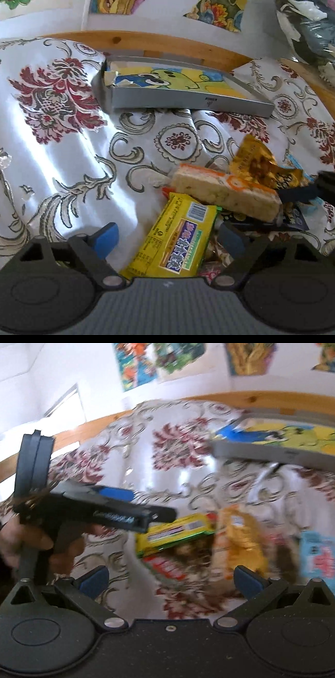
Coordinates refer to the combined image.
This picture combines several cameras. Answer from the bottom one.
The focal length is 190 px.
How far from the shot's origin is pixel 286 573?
156 mm

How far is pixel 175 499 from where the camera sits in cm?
35.0

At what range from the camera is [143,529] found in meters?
0.17

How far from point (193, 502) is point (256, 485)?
0.375 feet

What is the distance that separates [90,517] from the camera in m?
0.16

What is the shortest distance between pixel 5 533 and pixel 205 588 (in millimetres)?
237

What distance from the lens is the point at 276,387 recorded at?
1.491 ft

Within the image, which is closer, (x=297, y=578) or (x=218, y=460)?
(x=297, y=578)

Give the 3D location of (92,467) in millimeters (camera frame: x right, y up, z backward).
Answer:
(-178, 103, -431)

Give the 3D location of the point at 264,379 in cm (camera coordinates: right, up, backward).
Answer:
(31.2, 43.4, -46.5)

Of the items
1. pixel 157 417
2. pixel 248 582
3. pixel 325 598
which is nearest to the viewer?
pixel 325 598

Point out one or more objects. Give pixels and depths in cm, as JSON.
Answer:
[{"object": "yellow packet", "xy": [177, 533], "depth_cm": 26.2}, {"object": "red packet", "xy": [166, 569], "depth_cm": 23.6}]

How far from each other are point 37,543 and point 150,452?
317 millimetres

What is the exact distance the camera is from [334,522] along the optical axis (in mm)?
198

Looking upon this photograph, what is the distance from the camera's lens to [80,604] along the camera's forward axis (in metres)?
0.06

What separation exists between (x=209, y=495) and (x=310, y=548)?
20.0 centimetres

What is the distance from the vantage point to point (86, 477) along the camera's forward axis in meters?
0.41

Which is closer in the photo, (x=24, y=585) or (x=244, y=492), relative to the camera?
(x=24, y=585)
